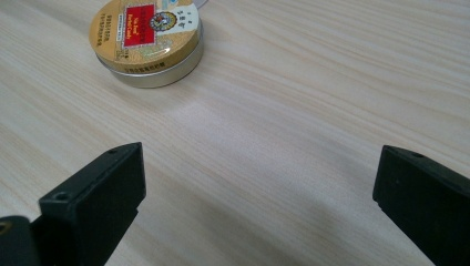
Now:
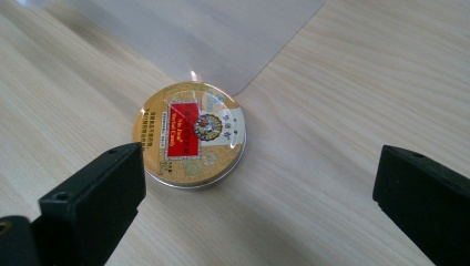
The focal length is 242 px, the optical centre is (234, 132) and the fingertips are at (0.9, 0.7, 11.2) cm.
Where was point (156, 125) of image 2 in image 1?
[113, 25]
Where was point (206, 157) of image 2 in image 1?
[162, 43]
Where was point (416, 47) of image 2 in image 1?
out of view
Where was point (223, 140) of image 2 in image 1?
[178, 29]
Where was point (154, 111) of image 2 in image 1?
[110, 14]
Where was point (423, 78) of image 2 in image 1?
out of view
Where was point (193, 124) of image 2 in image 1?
[149, 20]
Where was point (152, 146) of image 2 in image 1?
[109, 40]
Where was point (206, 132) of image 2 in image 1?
[162, 25]
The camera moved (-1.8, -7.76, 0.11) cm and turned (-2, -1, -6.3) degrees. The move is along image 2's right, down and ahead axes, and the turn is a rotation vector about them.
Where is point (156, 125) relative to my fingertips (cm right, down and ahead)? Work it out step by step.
Match in image 1: (113, 25)
Lens distortion: small
Without the rotation = (113, 25) rotated by (2, 1, 6.3) degrees = (129, 3)
Parallax in y = 3 − 125 = -122 px
Pixels from centre = 3 − 132 = -129 px
Depth = (focal length × move down − pixels from centre × move ahead) / parallax = (242 × (-7.76) − (-129) × 0.11) / (-122) = (-1877.92 − (-14.19)) / (-122) = -1863.73 / (-122) = 15.3 cm
Right of the camera = (x − centre x) × depth / focal length = (156 − 234) × 15.3 / 242 = -4.9 cm
Down from the camera = (y − centre y) × depth / focal length = (125 − 132) × 15.3 / 242 = -0.4 cm
Offset = (right, down, depth) − fingertips = (-4.9, -0.4, 15.3) − (0.9, 0.7, 11.2) = (-5.8, -1.1, 4.1) cm
Between the fingers? no
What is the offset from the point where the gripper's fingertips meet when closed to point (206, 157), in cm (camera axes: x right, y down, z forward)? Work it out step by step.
Match in image 1: (162, 43)
Lens distortion: small
Without the rotation = (162, 43) rotated by (2, 1, 6.3) degrees = (176, 26)
Parallax in y = 26 − 157 = -131 px
Pixels from centre = 26 − 132 = -106 px
Depth = (focal length × move down − pixels from centre × move ahead) / parallax = (242 × (-7.76) − (-106) × 0.11) / (-131) = (-1877.92 − (-11.66)) / (-131) = -1866.26 / (-131) = 14.2 cm
Right of the camera = (x − centre x) × depth / focal length = (206 − 234) × 14.2 / 242 = -1.6 cm
Down from the camera = (y − centre y) × depth / focal length = (157 − 132) × 14.2 / 242 = 1.5 cm
Offset = (right, down, depth) − fingertips = (-1.6, 1.5, 14.2) − (0.9, 0.7, 11.2) = (-2.5, 0.8, 3.0) cm
Between the fingers? no
